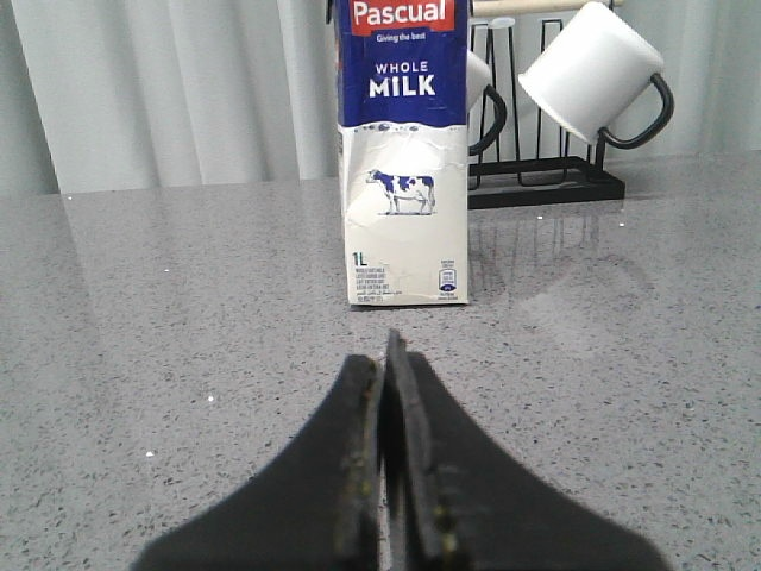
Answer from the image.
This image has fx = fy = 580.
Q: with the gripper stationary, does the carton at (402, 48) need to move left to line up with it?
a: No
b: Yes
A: b
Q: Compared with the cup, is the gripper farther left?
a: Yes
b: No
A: a
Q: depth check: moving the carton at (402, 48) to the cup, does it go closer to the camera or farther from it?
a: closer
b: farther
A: b
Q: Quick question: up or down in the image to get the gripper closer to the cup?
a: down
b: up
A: b
